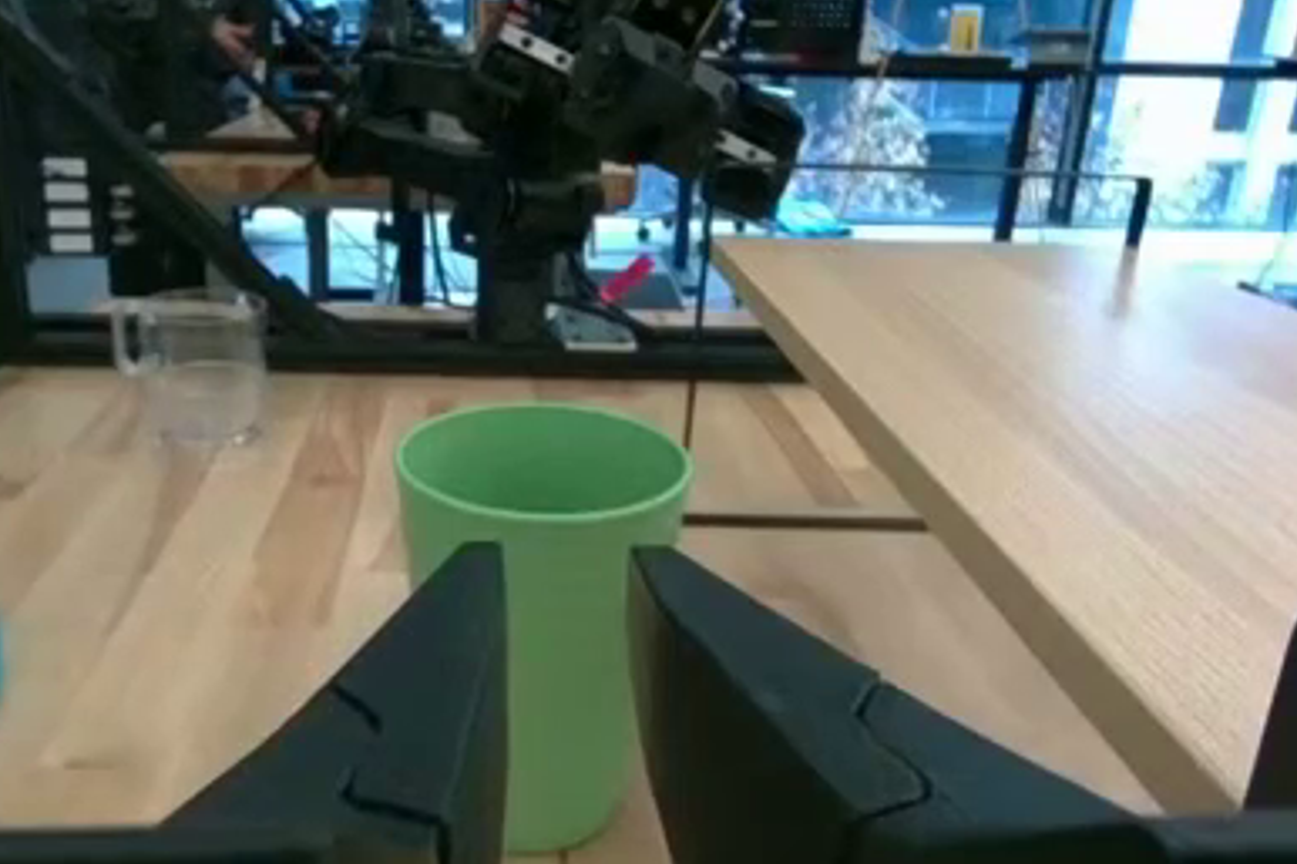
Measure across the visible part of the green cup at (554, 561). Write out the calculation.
Actual size ≈ 13.6 cm
Endpoints: (537, 405), (585, 840)
Size in the image = √((585 − 537)² + (840 − 405)²) = 438 px
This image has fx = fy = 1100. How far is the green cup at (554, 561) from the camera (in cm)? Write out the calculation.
Depth = focal length × actual size ÷ size in the image = 1100 × 13.6 ÷ 438 = 34.2 cm
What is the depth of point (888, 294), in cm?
40.7
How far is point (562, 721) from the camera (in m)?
0.314
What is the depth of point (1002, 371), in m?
0.321
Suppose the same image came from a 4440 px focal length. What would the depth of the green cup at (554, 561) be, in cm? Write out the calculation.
Depth = focal length × actual size ÷ size in the image = 4440 × 13.6 ÷ 438 = 137.9 cm
